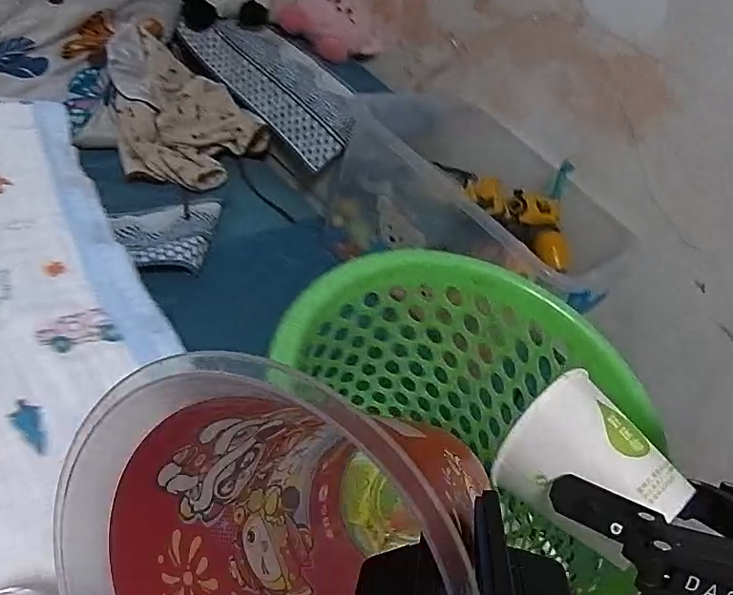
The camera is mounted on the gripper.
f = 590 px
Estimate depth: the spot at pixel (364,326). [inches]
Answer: Approx. 16.3 inches.
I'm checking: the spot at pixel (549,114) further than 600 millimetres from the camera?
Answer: Yes.
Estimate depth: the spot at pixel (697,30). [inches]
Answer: Approx. 29.1 inches.
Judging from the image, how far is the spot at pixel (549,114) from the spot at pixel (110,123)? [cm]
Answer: Approx. 75.8 centimetres.
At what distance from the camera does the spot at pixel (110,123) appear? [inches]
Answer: Approx. 36.6 inches.
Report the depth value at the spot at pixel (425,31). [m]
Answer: Approx. 1.074 metres.
